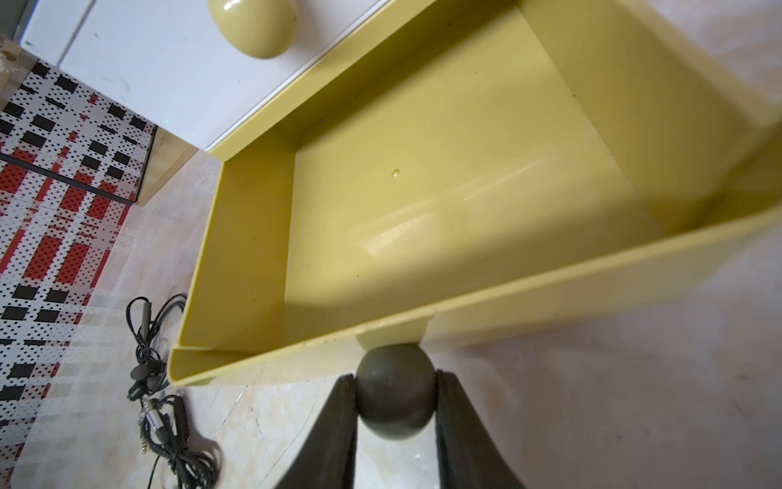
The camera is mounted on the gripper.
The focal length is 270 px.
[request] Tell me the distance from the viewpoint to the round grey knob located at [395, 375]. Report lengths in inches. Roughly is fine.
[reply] 3
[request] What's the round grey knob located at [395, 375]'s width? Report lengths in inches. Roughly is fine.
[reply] 1
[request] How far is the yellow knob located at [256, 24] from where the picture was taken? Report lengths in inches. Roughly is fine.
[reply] 4
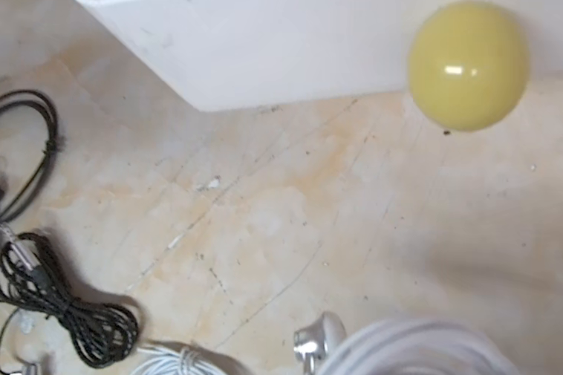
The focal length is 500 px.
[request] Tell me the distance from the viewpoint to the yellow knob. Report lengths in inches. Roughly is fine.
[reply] 4
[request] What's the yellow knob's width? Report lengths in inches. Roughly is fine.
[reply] 1
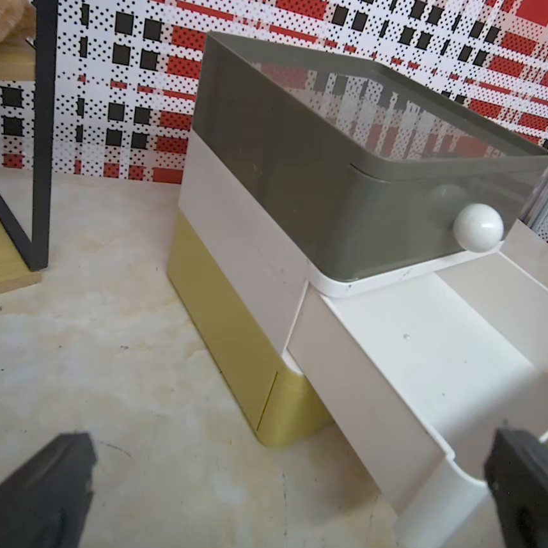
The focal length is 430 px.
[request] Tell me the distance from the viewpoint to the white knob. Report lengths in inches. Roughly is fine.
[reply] 10
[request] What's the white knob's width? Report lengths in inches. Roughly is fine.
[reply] 1
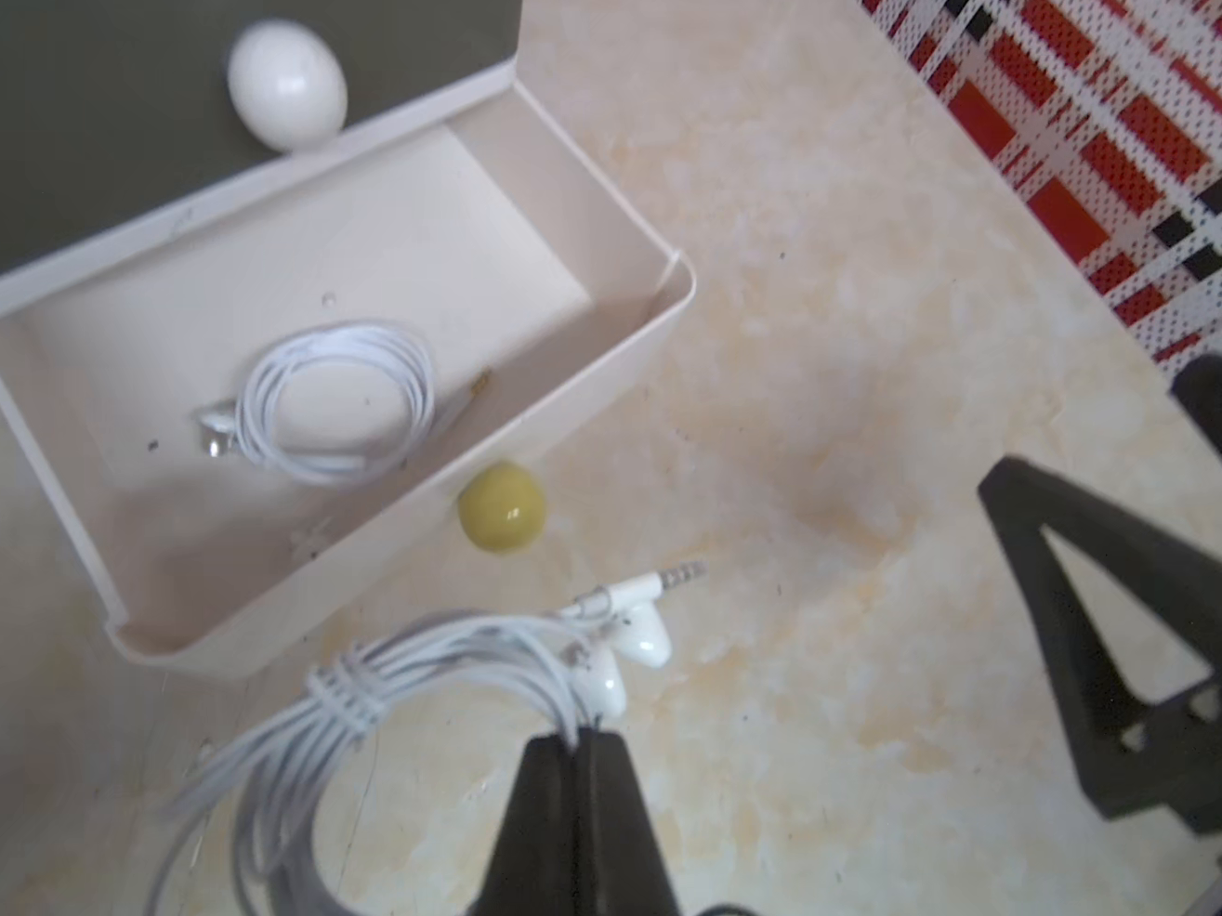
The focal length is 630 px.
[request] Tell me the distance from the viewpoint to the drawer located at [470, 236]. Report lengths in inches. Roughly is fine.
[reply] 11
